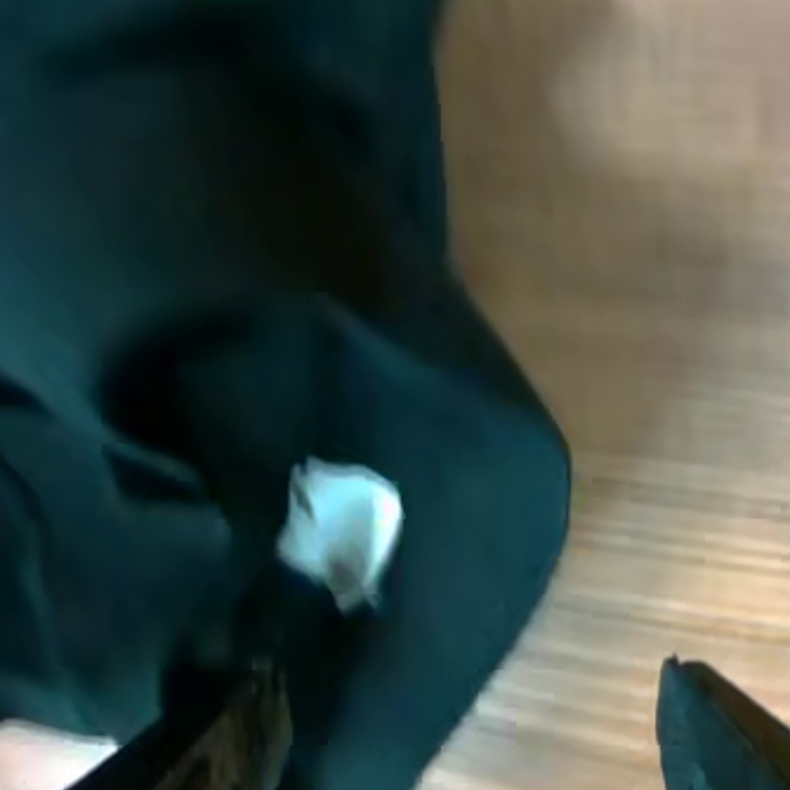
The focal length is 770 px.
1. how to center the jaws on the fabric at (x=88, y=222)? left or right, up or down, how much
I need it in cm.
left 7.2 centimeters / up 4.4 centimeters
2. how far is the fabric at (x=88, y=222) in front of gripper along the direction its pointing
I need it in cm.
about 7.2 centimeters
